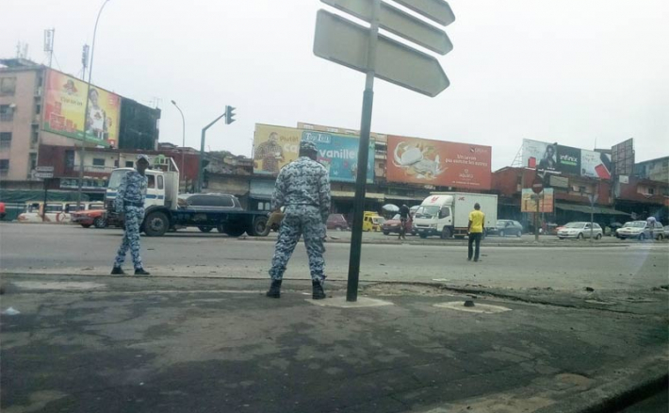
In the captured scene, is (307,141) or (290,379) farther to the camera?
(307,141)

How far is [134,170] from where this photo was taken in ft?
23.7

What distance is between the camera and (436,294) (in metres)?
6.45

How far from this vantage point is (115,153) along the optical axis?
146 feet

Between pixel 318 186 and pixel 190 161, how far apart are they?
4354 cm

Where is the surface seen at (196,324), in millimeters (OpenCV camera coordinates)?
(-1036, 888, 3871)

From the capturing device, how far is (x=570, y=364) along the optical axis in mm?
3699

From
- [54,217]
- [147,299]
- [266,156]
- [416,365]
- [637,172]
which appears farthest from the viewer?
[637,172]

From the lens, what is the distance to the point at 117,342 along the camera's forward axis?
3.34 meters

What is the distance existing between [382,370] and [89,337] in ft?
6.37

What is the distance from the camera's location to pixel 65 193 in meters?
39.6

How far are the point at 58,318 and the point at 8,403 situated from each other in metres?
1.51

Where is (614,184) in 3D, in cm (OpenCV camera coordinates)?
(3014, -238, 5544)

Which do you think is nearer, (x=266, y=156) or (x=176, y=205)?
(x=176, y=205)

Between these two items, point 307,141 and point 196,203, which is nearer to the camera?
point 307,141

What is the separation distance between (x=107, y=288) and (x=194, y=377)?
3.02 metres

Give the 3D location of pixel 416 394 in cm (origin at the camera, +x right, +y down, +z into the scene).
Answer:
(46, 105, 289)

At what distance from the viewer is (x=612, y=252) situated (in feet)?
61.1

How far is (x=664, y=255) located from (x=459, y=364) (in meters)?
17.5

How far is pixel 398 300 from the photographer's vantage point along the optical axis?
5648 millimetres

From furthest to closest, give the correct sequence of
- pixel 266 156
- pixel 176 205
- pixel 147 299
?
pixel 266 156 → pixel 176 205 → pixel 147 299

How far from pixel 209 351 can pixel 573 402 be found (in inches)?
85.8

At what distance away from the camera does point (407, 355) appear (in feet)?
11.6
